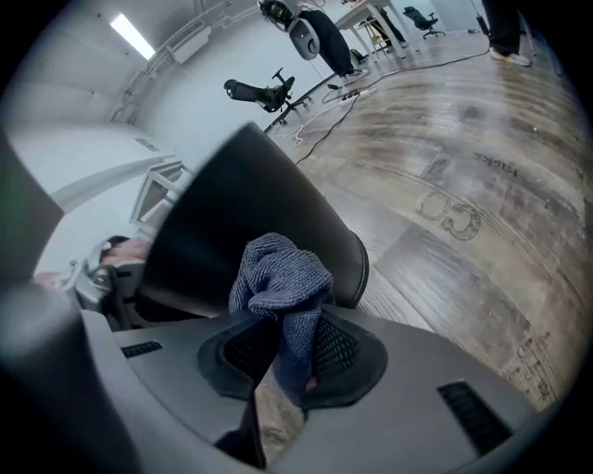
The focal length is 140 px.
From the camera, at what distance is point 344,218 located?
302mm

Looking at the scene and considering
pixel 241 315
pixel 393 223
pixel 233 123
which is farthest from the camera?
pixel 233 123

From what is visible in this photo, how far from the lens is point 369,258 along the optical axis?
0.225m

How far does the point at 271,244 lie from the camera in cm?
9.3

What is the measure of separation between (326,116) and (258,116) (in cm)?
295.1

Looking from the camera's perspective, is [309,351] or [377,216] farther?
[377,216]

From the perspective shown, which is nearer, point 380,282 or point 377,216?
point 380,282

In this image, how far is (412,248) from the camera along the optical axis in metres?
0.181

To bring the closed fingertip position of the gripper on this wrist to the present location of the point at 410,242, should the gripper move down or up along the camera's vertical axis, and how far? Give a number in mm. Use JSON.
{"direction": "up", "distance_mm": 42}

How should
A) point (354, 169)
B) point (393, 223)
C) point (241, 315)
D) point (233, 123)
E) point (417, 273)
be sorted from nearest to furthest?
1. point (241, 315)
2. point (417, 273)
3. point (393, 223)
4. point (354, 169)
5. point (233, 123)

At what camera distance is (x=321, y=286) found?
77 millimetres

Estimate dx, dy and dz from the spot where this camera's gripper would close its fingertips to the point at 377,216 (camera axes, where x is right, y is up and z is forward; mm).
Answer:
(167, 90, 143)

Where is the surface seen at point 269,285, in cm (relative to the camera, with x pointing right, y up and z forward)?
(-1.6, -3.1, 8.4)

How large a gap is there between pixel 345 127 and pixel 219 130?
11.184ft

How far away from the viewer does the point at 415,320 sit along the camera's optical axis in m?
0.135

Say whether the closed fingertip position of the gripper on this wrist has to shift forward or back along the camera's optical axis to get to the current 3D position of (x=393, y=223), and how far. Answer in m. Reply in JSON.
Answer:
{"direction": "forward", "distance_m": 0.115}

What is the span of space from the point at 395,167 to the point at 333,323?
0.356 metres

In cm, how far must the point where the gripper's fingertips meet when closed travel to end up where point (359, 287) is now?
14.7

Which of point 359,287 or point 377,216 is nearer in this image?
point 359,287

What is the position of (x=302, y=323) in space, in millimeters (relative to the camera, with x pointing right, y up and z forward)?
(5, -54, 77)

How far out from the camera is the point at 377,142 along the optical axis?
34.4 cm

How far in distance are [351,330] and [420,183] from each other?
11.86 inches

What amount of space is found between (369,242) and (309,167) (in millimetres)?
429

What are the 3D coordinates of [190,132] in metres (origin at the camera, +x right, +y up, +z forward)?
(-2.363, 2.315, 2.309)

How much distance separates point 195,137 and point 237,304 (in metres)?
3.949

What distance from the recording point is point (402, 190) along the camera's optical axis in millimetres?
234

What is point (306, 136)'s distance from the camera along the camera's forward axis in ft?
2.579
